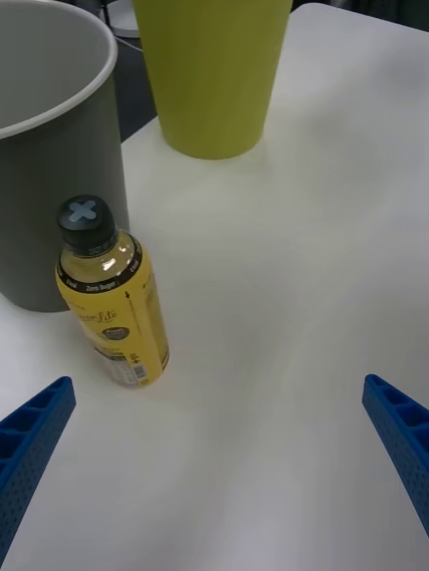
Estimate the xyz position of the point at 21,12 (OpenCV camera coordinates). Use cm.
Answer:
(-16.8, -23.8, 33.8)

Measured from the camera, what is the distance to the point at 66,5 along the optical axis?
325 mm

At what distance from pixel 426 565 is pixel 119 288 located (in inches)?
12.36

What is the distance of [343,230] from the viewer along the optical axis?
1.622 feet

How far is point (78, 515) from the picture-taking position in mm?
321

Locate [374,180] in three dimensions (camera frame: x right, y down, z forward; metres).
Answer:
(0.225, -0.149, 0.547)

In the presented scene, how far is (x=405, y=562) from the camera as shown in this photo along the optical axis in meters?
0.306

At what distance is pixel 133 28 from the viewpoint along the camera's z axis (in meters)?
2.239

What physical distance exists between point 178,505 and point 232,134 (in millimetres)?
442

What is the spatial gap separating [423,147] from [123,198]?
47.6 cm

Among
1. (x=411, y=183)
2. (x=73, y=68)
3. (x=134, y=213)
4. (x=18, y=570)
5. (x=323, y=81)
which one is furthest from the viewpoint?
(x=323, y=81)

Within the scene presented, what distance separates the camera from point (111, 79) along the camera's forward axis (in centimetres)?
28.8

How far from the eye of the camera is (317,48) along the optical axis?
2.495ft

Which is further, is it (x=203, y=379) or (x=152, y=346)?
(x=203, y=379)

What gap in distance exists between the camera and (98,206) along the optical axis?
225 mm

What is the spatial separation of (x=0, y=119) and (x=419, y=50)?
789 mm

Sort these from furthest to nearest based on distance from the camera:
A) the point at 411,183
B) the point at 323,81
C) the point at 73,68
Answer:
the point at 323,81 → the point at 411,183 → the point at 73,68

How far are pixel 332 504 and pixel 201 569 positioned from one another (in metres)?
0.115

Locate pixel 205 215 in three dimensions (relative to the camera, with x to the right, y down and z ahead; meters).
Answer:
(-0.012, -0.090, 0.505)

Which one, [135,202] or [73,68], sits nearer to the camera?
[73,68]

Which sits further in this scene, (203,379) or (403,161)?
(403,161)

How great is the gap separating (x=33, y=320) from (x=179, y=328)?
154 millimetres

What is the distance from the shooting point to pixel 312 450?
0.350 metres
